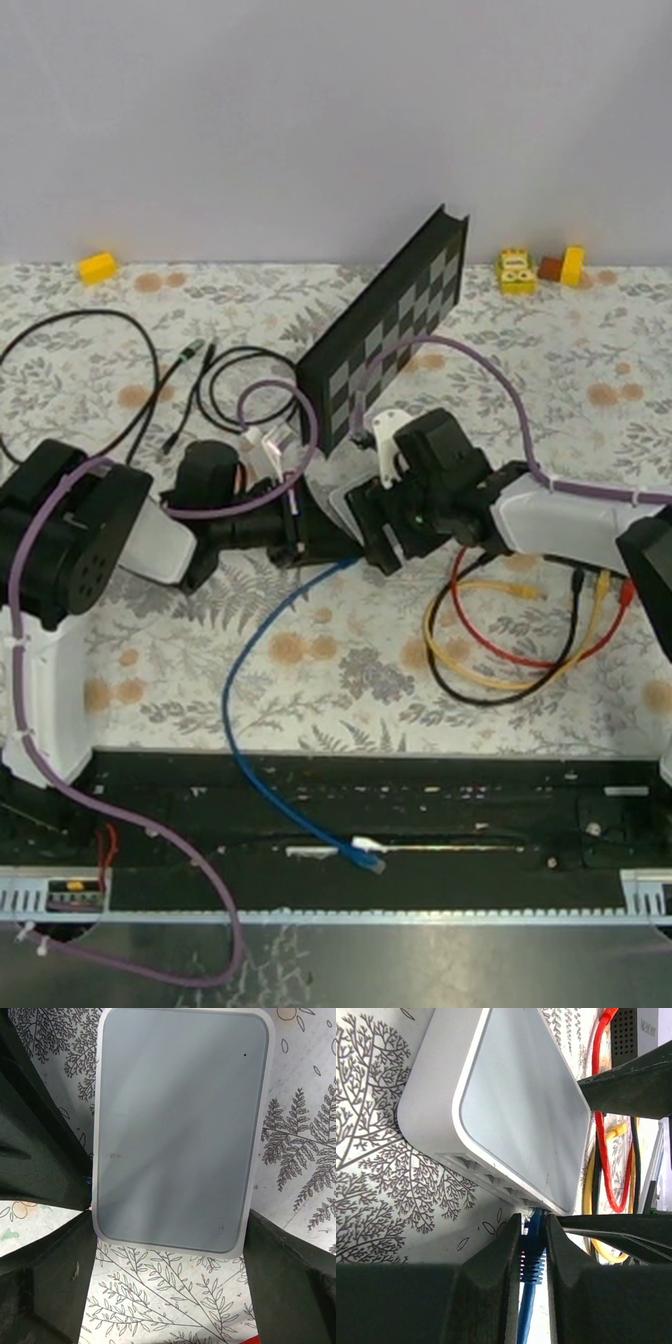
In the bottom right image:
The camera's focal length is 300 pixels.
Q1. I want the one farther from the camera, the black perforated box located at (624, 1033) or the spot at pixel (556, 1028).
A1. the black perforated box located at (624, 1033)

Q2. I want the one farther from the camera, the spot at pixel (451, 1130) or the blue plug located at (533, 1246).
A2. the blue plug located at (533, 1246)

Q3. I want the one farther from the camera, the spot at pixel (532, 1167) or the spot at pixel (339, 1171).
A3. the spot at pixel (532, 1167)

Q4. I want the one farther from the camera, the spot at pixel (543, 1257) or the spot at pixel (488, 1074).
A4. the spot at pixel (543, 1257)

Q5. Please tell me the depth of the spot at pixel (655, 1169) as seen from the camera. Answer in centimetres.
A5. 60.3 centimeters

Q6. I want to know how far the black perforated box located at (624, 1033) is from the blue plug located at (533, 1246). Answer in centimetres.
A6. 24.5 centimeters

